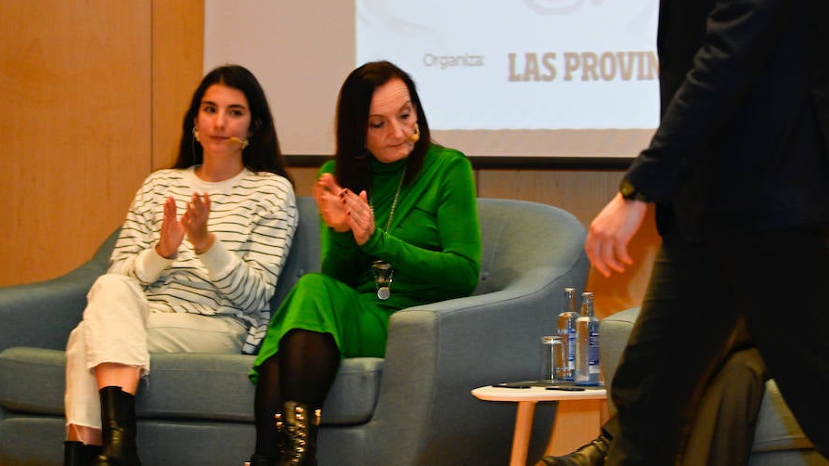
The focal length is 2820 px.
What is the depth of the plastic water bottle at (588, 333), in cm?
692.2
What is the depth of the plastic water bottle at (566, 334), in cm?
702.3
